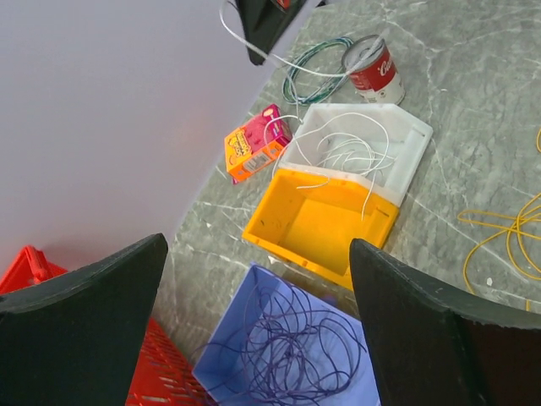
Operator: What's the left-right separation from the fingertips to the blue bin at (218, 365)? No need to be exact.
Robot: Left: 65 mm.
Operator: Ignoring left-right and up-down, how far ahead of the fingers along the gripper's pointing direction is the red can at (376, 79)? No need to be exact.
Robot: Approx. 371 mm.
Operator: How far must the jaws travel forward to reach the level of the blue bin at (218, 365)? No need to be exact.
Robot: Approx. 37 mm.
Operator: whats the distance gripper tips -> the yellow bin at (308, 226)
No need to be exact.
Robot: Approx. 379 mm.
